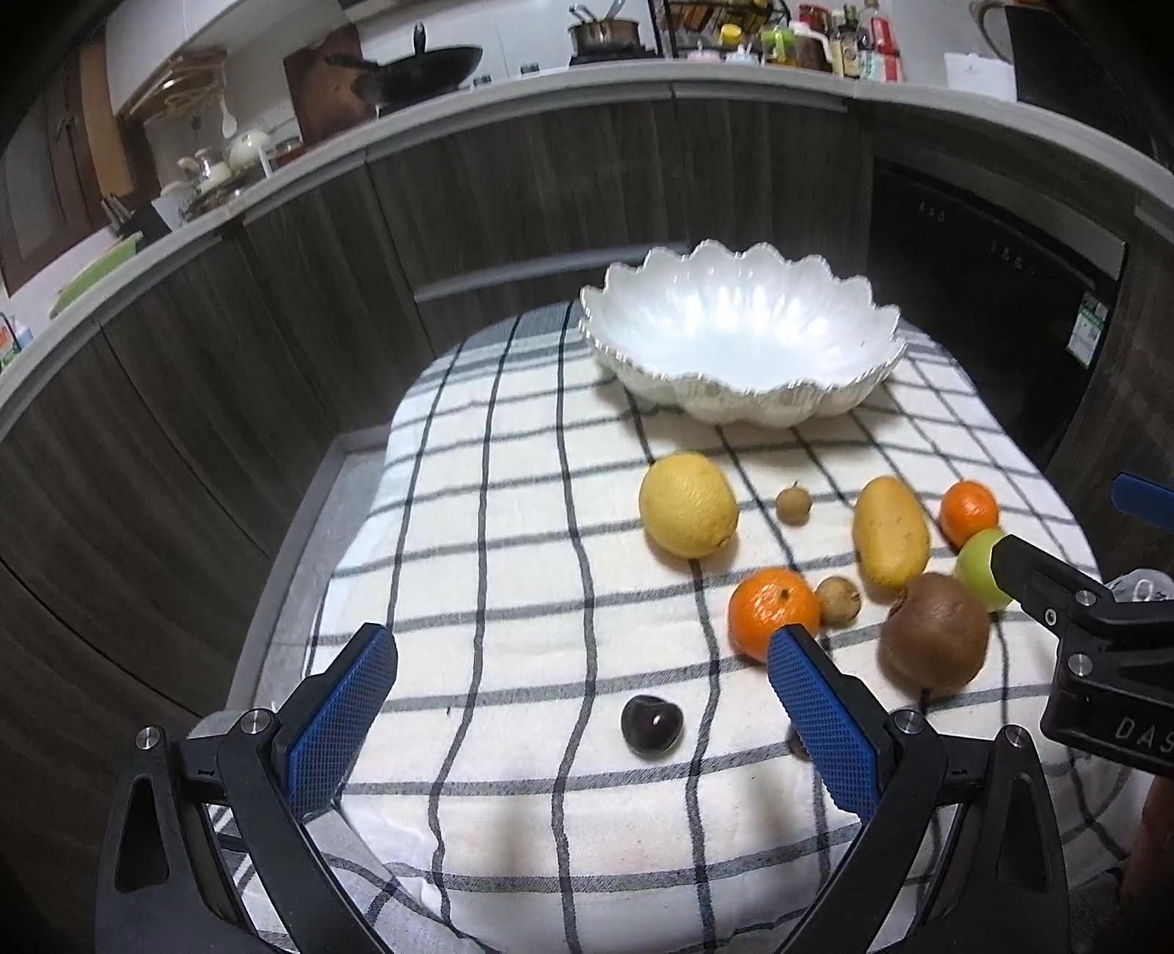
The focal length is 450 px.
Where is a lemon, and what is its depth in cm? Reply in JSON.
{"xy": [687, 498], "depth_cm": 23.1}
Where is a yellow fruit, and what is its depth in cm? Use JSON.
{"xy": [890, 534], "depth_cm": 20.9}
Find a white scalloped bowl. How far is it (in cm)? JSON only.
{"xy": [715, 332], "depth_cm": 41.8}
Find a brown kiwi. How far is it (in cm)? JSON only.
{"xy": [935, 634], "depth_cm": 15.3}
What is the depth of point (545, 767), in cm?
18.9
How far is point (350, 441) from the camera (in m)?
1.167
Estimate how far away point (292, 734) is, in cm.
6.0
